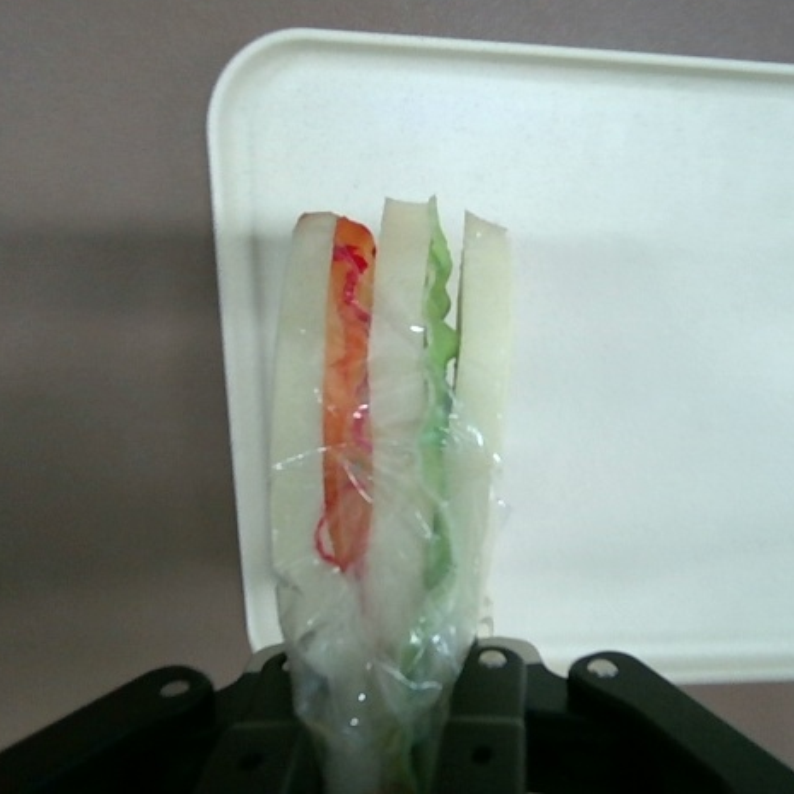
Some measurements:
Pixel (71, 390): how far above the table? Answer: 0.0cm
